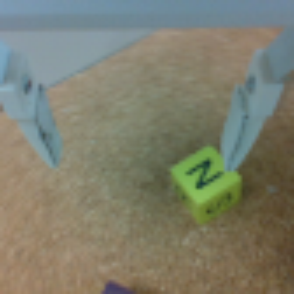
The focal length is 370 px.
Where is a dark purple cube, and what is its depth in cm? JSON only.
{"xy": [110, 285], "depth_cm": 21.3}
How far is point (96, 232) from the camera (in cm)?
27.1
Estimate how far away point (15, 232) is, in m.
0.280
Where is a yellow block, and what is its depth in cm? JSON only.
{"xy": [201, 180], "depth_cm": 24.3}
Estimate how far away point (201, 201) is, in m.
0.235
